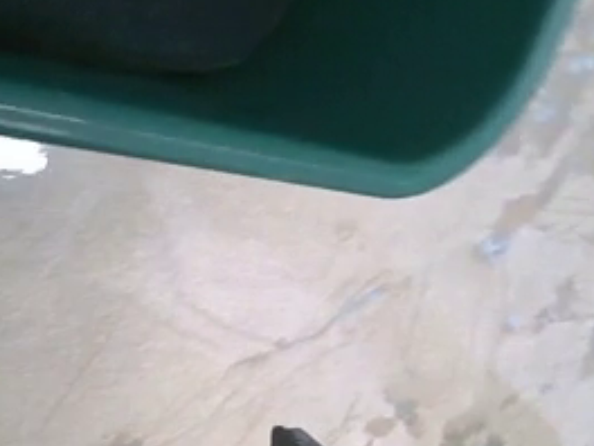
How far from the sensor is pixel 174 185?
0.711 feet

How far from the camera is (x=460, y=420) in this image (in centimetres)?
37.3

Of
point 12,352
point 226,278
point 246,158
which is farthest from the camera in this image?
point 226,278

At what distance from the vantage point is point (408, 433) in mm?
348

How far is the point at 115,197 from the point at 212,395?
0.08 meters

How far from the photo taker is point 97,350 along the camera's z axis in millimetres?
219

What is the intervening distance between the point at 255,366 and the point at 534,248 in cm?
14.0

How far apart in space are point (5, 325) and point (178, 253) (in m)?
0.05

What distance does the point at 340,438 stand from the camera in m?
0.32

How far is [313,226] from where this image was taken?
0.26 metres

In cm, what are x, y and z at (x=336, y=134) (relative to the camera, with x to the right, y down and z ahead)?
(0.6, -1.4, 14.7)

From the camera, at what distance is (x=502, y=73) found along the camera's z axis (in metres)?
0.15

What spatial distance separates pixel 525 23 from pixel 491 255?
0.19 metres

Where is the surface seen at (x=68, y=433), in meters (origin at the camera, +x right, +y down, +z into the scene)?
(-0.060, 0.056, 0.223)

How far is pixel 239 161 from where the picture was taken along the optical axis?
118mm

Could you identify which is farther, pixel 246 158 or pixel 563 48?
pixel 563 48

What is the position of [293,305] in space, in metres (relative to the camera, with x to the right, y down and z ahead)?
(-0.002, 0.025, 0.267)

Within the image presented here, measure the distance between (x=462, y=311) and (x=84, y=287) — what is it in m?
0.17

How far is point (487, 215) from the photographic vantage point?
1.057 ft

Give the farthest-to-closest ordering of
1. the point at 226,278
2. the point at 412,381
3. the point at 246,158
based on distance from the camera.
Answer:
the point at 412,381 > the point at 226,278 > the point at 246,158

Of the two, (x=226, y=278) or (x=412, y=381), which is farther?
(x=412, y=381)

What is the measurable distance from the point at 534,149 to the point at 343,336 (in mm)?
97
